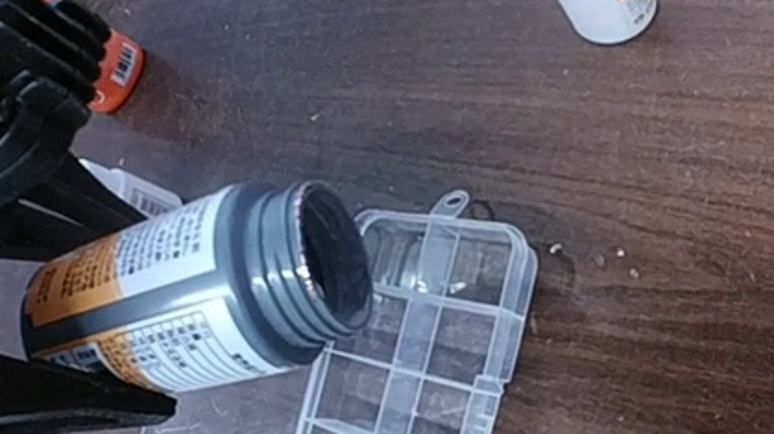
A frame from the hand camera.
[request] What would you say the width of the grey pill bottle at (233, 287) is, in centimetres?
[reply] About 4.8 centimetres
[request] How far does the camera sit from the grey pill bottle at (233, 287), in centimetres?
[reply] About 14.2 centimetres
